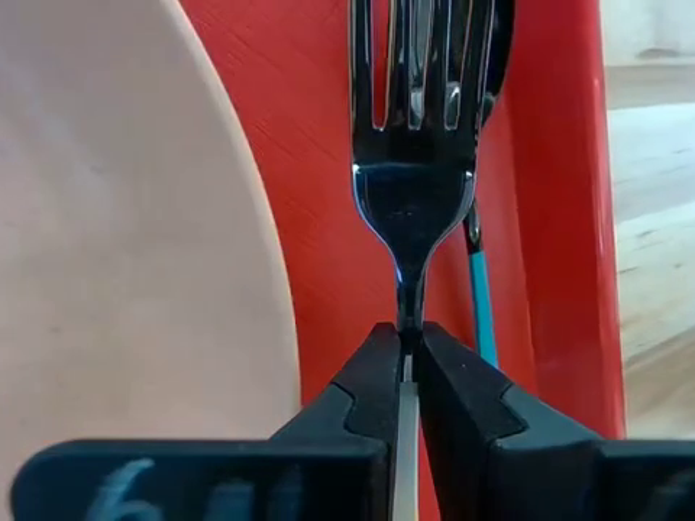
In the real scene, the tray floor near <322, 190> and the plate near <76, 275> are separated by 6 cm, point to point.
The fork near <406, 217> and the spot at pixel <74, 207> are 6 cm apart.
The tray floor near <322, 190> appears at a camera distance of 13 cm.
